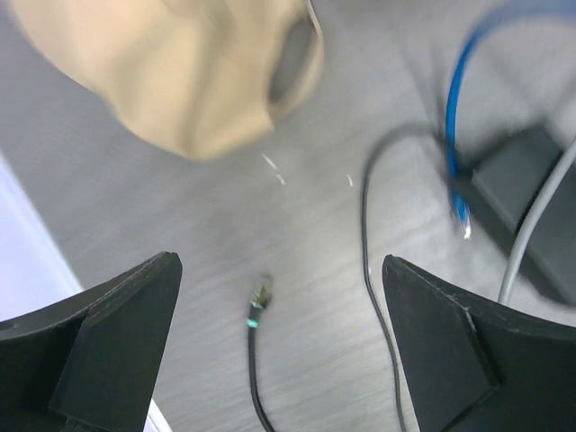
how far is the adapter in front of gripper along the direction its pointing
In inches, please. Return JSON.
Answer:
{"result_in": 2.7}
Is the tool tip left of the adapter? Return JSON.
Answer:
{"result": true}
